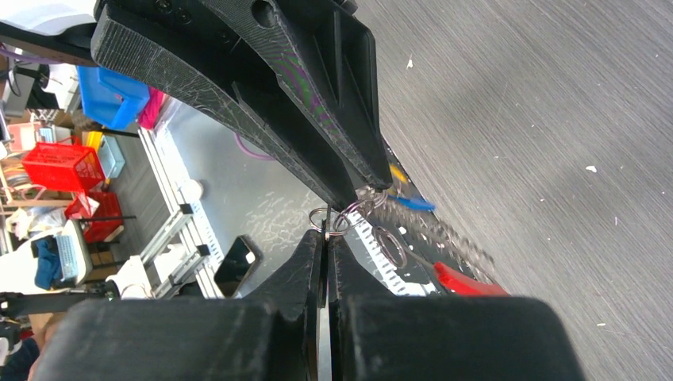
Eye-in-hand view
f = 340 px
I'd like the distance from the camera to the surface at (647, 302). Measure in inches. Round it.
About 15 inches from the camera.

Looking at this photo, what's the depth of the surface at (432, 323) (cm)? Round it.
The depth is 3 centimeters.

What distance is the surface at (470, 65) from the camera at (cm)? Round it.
It's roughly 47 centimeters from the lens.

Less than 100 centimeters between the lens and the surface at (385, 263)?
Yes

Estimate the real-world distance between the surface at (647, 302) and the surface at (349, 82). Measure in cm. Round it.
It comes to 44 centimeters.

